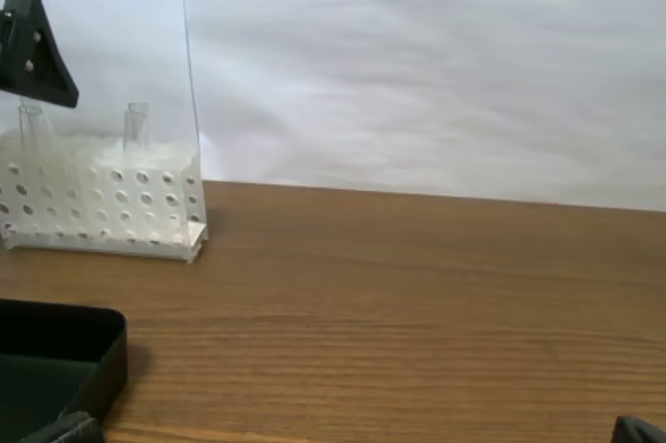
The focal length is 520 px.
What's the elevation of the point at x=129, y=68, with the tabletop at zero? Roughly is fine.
Its height is 12 centimetres.
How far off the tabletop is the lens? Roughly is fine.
It's 25 centimetres up.
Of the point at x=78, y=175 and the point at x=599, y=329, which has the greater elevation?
The point at x=78, y=175 is higher.
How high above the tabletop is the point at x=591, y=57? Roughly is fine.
Its height is 17 centimetres.
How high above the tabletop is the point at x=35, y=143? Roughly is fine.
Its height is 9 centimetres.
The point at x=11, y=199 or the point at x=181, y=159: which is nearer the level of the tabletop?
The point at x=11, y=199 is lower.
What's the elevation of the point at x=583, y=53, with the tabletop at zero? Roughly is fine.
Its height is 17 centimetres.
